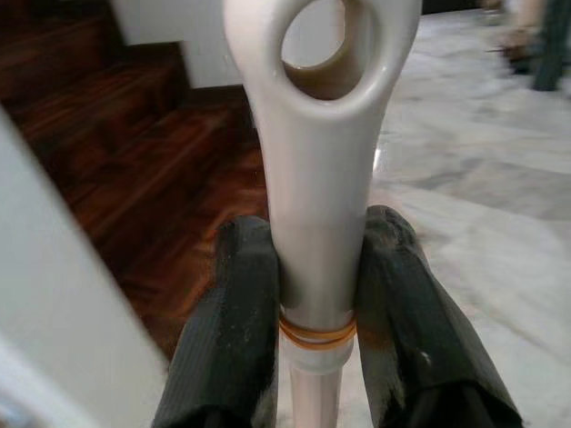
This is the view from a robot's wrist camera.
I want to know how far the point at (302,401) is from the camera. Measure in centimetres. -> around 12.4 centimetres
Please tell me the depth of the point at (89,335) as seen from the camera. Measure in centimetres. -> around 53.9 centimetres
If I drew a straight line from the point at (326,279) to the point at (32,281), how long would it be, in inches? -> around 19.3 inches
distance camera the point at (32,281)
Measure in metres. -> around 0.452 metres
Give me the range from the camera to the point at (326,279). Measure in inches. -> around 3.2 inches
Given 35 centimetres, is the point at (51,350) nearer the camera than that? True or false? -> false
